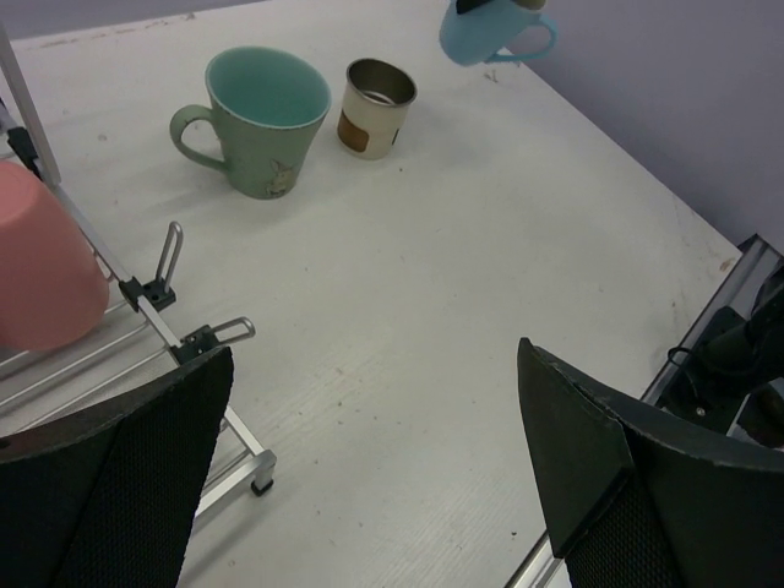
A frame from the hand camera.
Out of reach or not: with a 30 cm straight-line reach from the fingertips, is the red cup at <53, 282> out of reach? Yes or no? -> No
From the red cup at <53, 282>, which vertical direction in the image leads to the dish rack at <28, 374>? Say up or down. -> Down
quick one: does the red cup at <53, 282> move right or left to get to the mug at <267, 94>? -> Right
